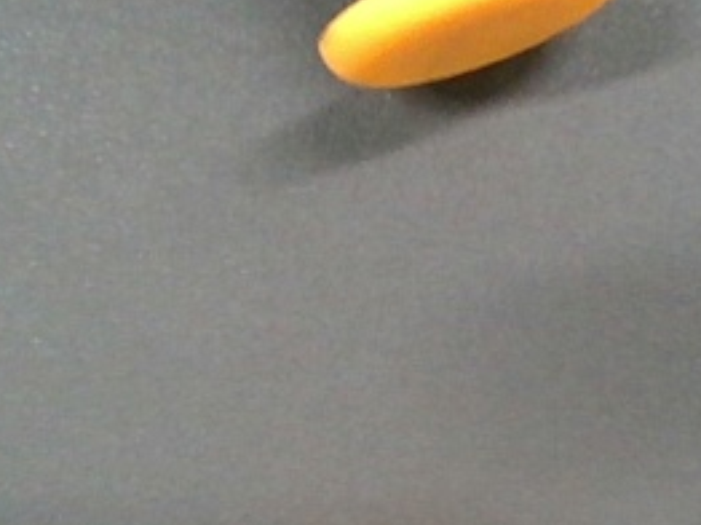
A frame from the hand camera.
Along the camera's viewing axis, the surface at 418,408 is 15.2 centimetres out.
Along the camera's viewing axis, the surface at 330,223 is 15.1 centimetres out.
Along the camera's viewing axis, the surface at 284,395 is 15.4 centimetres out.
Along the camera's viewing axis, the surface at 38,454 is 15.7 centimetres out.
